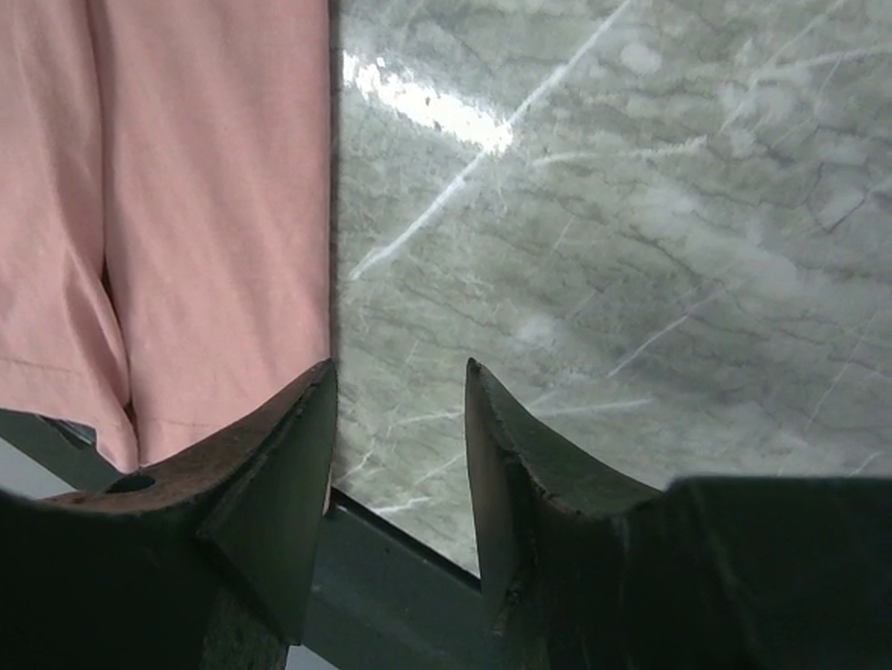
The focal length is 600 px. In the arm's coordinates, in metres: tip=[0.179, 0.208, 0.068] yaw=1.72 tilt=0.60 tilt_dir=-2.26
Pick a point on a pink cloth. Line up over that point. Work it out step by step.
Pink cloth: pixel (126, 94)
Spot straight below the gripper: (476, 292)
Gap right in the picture ≈ -0.137 m
Gap up in the picture ≈ 0.057 m
Picture right, in the arm's axes = (cos(yaw), sin(yaw)) = (cos(1.72), sin(1.72)) = (-0.149, 0.989)
Picture up, in the arm's axes = (-sin(yaw), cos(yaw)) = (-0.989, -0.149)
Move = gap right * picture right + gap up * picture up = -0.137 * (-0.149, 0.989) + 0.057 * (-0.989, -0.149) = (-0.036, -0.144) m
New position = tip + move = (0.179, 0.208) + (-0.036, -0.144) = (0.143, 0.064) m
Length of the move = sqrt((-0.036)^2 + (-0.144)^2) = 0.148 m
Lined up already (within 0.02 m)? 0.148 >= 0.02, so no
